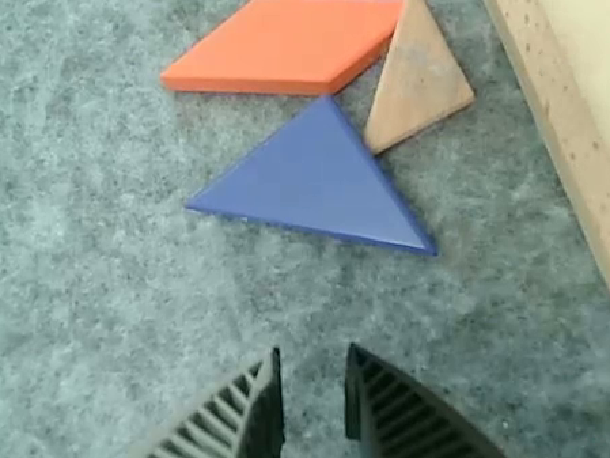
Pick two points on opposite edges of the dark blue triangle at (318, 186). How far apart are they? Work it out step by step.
Physical span ~ 3.3 cm
Opposite edges: (310, 232), (335, 104)
Apparent span = sqrt((335 - 310)**2 + (232 - 104)**2) = 130 px
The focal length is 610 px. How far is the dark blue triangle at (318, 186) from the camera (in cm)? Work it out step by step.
Distance from the camera = focal length * physical span / apparent span = 610 * 3.3 / 130 = 15.5 cm
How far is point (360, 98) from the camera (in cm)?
16.9
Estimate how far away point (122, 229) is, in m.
0.172
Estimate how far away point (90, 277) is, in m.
0.170
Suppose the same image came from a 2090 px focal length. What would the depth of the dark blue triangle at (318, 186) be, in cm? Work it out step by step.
Distance from the camera = focal length * physical span / apparent span = 2090 * 3.3 / 130 = 53.1 cm
